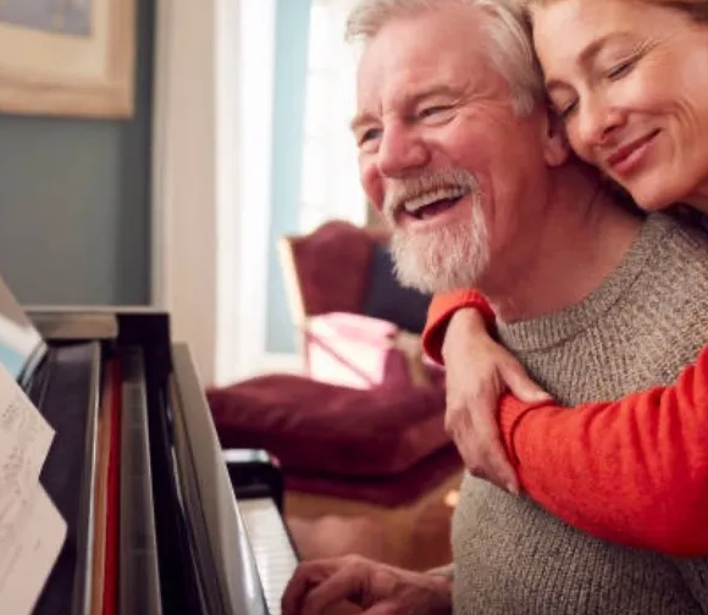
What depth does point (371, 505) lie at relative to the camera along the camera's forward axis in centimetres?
262

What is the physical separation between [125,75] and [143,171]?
0.36m

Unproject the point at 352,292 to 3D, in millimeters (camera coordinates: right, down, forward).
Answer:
(-7, -57, 3740)

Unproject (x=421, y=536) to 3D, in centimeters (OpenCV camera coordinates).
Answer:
(19, 63, 276)

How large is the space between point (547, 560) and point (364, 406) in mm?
1687

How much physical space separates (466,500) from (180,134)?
246cm

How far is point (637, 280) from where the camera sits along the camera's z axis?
98 cm

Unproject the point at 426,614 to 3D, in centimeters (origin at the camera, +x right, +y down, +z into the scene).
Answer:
(9, 38, 125)

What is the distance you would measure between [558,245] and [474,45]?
23 centimetres

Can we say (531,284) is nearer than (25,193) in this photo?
Yes

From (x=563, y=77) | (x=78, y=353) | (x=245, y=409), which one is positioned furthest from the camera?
(x=245, y=409)

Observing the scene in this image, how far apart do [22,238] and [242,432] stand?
1.00m

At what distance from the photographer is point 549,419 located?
3.02ft

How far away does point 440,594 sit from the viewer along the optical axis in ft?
4.14

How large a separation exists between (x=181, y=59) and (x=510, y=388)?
2.60m

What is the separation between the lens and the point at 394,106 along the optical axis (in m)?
1.07

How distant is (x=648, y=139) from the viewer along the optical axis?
3.05 ft

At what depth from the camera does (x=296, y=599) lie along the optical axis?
3.81ft

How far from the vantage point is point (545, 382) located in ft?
3.45

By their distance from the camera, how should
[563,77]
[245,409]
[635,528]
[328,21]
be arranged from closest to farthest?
[635,528], [563,77], [245,409], [328,21]

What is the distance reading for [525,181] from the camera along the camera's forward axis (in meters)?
1.07

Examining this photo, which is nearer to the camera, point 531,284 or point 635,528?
point 635,528

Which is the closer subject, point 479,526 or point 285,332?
point 479,526
